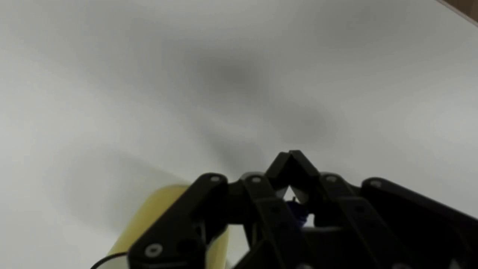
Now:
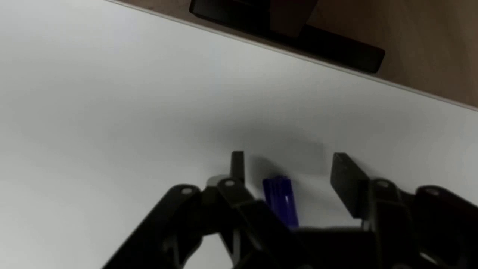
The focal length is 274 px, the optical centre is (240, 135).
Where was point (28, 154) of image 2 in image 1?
out of view
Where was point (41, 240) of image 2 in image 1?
[29, 72]
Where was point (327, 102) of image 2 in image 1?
out of view
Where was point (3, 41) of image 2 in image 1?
out of view
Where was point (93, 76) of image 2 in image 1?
out of view
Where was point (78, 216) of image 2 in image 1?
[67, 55]
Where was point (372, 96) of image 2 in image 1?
out of view
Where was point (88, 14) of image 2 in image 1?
out of view
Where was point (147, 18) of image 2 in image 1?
out of view
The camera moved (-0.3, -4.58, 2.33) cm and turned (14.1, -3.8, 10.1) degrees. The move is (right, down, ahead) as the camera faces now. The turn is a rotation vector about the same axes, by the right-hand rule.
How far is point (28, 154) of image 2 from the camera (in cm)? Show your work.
In image 1: out of view, so can't triangulate
Depth ~ 20.0 cm
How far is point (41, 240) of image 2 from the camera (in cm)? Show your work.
In image 1: (29, 72)
Lens distortion: small
Without the rotation = (29, 72) rotated by (-14.1, 3.8, -10.1) degrees = (57, 176)
Disparity in y = 176 - 240 = -64 px
Pixels from centre = 176 - 135 = 41 px
Depth = (focal length * move down - pixels from centre * move ahead) / disparity = (274 * (-4.58) - 41 * 2.33) / (-64) = (-1254.92 - 95.53) / (-64) = -1350.45 / (-64) = 21.1 cm
